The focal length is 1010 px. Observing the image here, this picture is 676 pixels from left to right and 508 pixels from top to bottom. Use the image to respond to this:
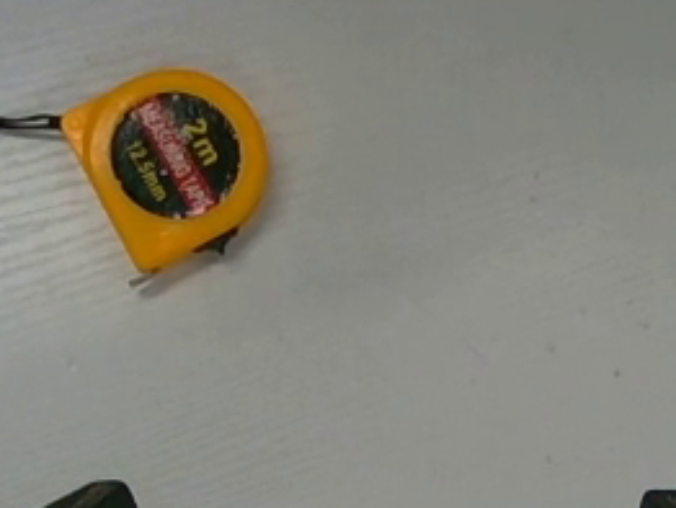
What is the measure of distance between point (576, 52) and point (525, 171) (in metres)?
0.047

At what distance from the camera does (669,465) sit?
344mm

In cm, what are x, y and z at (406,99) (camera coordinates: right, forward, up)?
(2.4, 35.6, 5.2)

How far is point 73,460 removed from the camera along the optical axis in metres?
0.329

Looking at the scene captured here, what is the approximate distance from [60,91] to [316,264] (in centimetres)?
10.0

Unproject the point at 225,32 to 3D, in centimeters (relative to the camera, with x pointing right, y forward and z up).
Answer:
(-3.7, 35.4, 7.3)

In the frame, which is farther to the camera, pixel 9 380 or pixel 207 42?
pixel 207 42

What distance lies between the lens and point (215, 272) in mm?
342

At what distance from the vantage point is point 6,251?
1.108 ft

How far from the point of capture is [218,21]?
13.95 inches

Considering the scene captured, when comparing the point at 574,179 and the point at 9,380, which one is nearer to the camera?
the point at 9,380

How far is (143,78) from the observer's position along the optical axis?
1.083ft

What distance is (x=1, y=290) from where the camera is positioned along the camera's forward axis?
1.101 ft

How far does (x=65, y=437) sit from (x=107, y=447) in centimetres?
1.3

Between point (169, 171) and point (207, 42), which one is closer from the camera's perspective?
point (169, 171)

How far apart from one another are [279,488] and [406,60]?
0.500ft

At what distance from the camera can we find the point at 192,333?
338 mm

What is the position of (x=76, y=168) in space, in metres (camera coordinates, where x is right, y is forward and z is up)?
(-0.085, 0.343, 0.027)

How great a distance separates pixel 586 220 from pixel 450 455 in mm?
96

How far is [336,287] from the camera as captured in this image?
34.4 centimetres

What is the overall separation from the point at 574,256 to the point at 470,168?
47 mm
